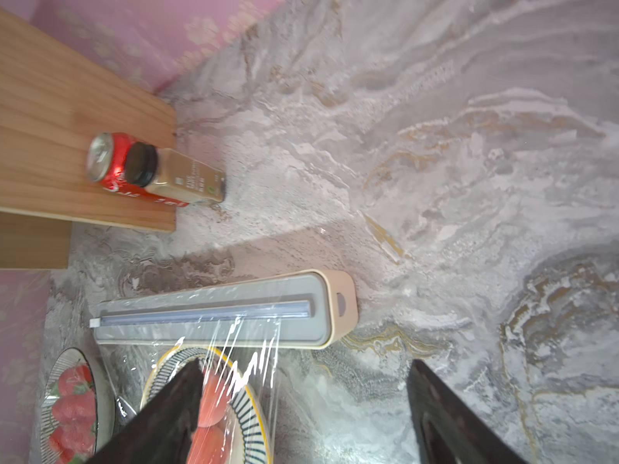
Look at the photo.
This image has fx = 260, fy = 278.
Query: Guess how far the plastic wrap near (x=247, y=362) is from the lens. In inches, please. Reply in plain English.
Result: The camera is 11.5in from the plastic wrap near (x=247, y=362).
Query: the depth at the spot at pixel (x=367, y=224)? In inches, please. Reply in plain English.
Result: Roughly 9.7in from the viewpoint.
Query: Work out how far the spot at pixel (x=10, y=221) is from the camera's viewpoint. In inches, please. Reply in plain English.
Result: 19.5in from the camera.
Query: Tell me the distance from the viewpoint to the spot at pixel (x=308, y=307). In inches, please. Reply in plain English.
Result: It's about 7.7in away.
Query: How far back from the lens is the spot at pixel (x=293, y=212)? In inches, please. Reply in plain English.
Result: 11.3in or so.
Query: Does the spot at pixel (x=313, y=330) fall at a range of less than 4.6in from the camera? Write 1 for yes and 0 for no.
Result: 0
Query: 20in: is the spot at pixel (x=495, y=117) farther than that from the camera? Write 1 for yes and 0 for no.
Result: 0
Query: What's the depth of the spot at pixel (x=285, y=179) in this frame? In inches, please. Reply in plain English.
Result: Somewhere near 11.7in.
